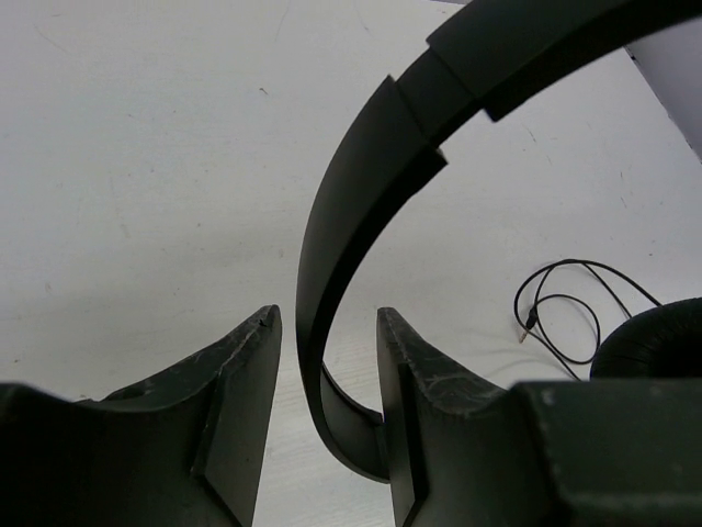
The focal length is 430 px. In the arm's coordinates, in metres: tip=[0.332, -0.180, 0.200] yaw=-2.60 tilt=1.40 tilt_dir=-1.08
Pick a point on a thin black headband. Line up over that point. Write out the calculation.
Thin black headband: at (362, 165)
Where the gripper would land: (327, 316)
Error right in the image ≈ -0.017 m, after correcting for the viewing angle (in raw pixels, the point is right of the landing spot)
Error up in the image ≈ -0.009 m, after correcting for the viewing angle (in raw pixels, the point is above the landing spot)
Image right, in the arm's axes = (cos(yaw), sin(yaw)) = (cos(-2.60), sin(-2.60)) = (-0.857, -0.516)
Image up, in the arm's axes = (-sin(yaw), cos(yaw)) = (0.516, -0.857)
Move = error right × image right + error up × image up = -0.017 × (-0.857, -0.516) + (-0.009) × (0.516, -0.857) = (0.010, 0.016) m
Target = tip + move = (0.332, -0.180) + (0.010, 0.016) = (0.342, -0.164) m
Distance to move = √(0.010² + 0.016²) = 0.019 m
Lined up before the move (within 0.02 m)? 0.019 < 0.02, so yes
